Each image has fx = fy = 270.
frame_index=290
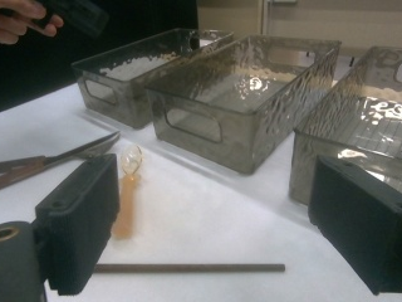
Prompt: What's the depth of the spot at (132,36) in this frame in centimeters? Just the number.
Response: 80.4

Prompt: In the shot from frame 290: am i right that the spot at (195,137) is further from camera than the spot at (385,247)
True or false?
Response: True.

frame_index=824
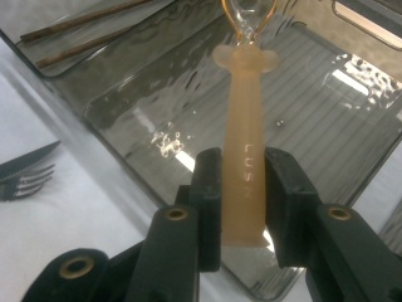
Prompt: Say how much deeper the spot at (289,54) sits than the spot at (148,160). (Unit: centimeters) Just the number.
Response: 4.9

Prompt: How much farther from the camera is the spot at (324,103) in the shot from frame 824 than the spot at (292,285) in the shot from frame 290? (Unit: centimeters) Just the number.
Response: 5.8

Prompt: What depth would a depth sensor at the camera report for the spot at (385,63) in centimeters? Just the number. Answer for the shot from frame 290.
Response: 38.0

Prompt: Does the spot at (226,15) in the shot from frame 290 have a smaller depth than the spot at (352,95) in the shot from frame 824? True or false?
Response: False.

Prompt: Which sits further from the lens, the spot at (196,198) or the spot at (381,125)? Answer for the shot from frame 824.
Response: spot at (381,125)

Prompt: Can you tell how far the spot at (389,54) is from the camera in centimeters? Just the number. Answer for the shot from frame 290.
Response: 37.2

